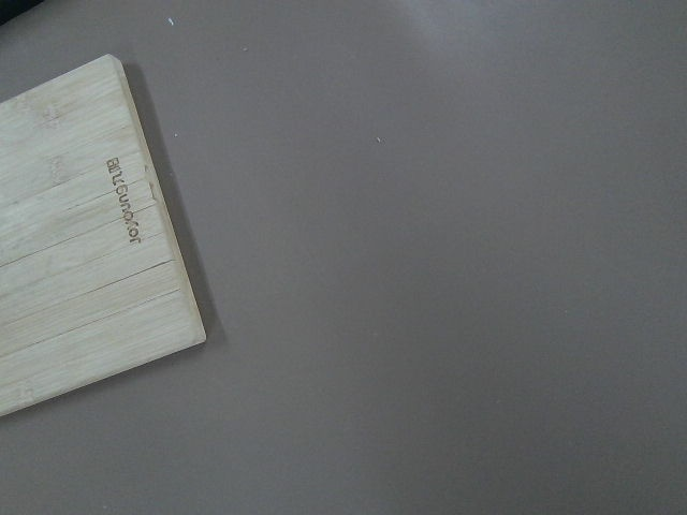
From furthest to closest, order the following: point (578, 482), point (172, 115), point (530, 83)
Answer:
1. point (172, 115)
2. point (530, 83)
3. point (578, 482)

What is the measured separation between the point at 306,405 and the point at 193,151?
0.214m

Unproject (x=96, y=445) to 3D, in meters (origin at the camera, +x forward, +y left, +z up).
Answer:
(0.384, 0.191, -0.143)

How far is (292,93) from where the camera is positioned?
1.264ft

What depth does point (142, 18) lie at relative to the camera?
1.346 feet

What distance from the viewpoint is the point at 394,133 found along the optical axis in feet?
1.217

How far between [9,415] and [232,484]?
19.2cm

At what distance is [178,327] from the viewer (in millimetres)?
366

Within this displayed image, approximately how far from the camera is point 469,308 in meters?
0.353

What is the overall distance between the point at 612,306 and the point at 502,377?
0.289 ft

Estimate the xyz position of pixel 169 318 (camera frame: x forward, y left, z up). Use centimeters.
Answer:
(36.8, 12.9, -4.2)

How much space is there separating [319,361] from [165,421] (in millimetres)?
127

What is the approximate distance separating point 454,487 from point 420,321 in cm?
11.6

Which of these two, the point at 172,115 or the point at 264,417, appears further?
the point at 172,115

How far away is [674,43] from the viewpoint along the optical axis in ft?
1.141

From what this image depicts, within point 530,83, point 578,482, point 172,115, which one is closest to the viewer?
point 578,482

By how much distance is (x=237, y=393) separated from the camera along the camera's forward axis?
37.1cm

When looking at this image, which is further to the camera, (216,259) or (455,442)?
(216,259)

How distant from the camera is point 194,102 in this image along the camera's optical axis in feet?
1.302

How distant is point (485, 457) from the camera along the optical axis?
1.124ft

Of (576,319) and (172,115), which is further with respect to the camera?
(172,115)

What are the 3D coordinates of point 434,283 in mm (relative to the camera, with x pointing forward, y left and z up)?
(358, -65, -17)

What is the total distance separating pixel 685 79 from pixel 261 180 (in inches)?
12.20
